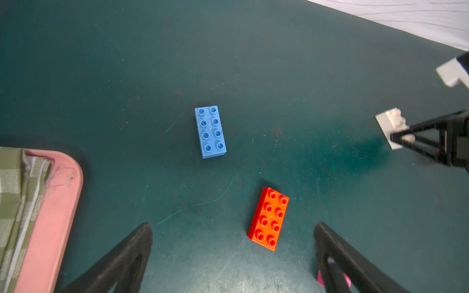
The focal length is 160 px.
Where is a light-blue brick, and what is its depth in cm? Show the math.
Pixel: (209, 132)
Opposite edges: (206, 106), (214, 156)
Span in pixels = sqrt((214 - 206)^2 + (156 - 106)^2) = 51 px
True span: about 6.7 cm
Distance from the camera = focal length * true span / span in pixels = 160 * 6.7 / 51 = 21.0 cm
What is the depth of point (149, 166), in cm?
20.8
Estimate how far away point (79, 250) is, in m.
0.172
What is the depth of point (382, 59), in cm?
35.9
